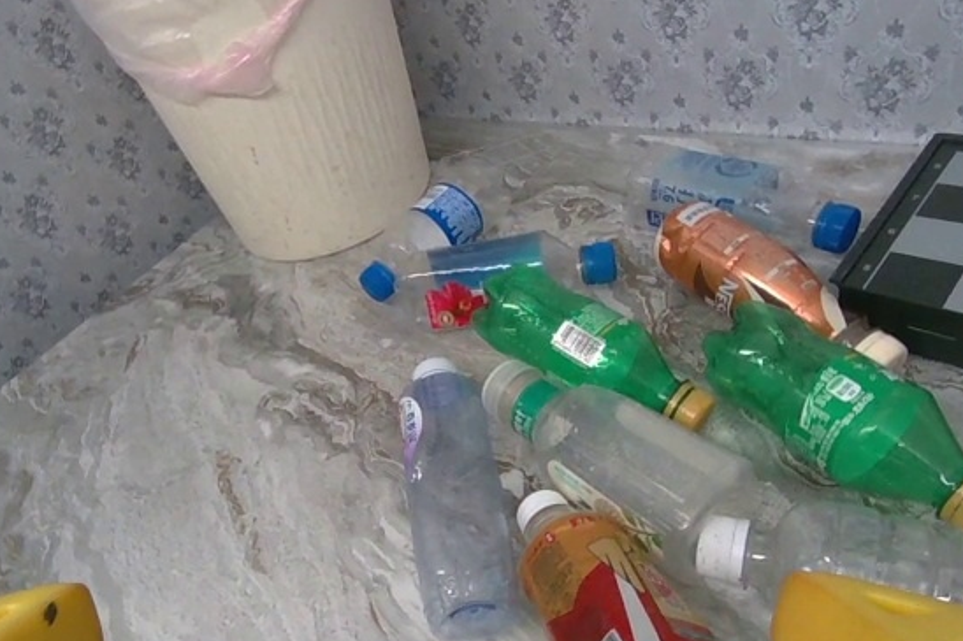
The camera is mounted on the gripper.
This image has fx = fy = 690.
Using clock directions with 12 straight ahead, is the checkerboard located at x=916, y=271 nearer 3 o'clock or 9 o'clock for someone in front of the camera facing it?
9 o'clock

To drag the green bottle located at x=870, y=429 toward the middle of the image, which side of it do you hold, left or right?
left

